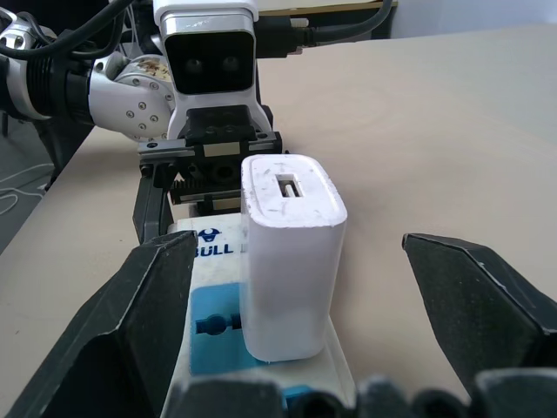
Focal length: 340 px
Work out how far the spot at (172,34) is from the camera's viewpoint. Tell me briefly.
14.5 cm or so.
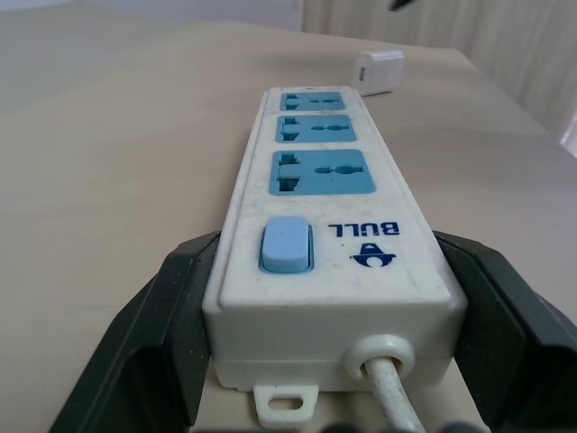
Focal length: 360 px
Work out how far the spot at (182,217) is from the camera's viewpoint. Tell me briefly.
15.2 cm or so.
